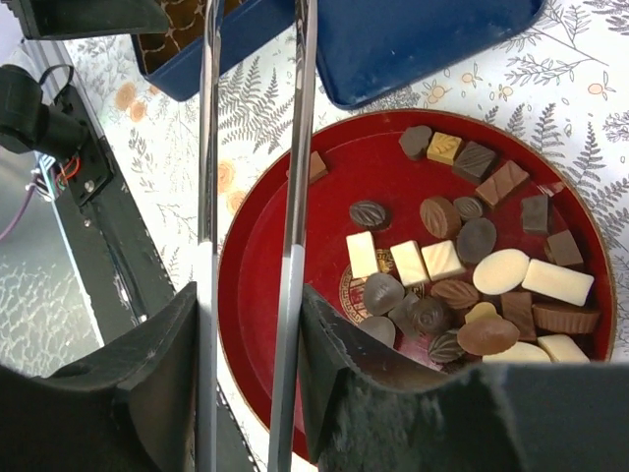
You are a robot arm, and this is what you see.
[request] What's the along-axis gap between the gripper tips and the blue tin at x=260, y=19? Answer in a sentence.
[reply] The blue tin at x=260, y=19 lies ahead of the gripper tips, along the gripper axis, by 0.373 metres.
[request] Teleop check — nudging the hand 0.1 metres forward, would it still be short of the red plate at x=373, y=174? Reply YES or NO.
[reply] YES
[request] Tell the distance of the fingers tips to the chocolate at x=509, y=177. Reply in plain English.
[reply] Straight-line range from the fingertips to the chocolate at x=509, y=177: 0.256 metres.
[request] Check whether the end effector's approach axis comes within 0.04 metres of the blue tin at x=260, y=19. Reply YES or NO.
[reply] NO
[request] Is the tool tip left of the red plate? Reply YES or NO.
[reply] YES
